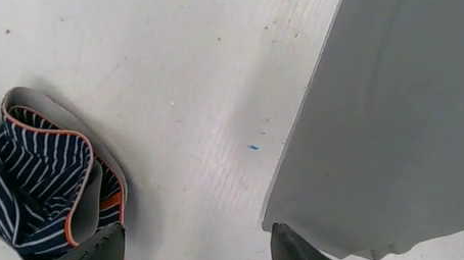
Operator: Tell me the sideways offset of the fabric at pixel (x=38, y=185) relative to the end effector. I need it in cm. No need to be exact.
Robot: Left: 11 cm
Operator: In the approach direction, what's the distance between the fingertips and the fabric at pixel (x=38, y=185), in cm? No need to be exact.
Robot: 8 cm
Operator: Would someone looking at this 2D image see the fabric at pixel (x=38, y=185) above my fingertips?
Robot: Yes
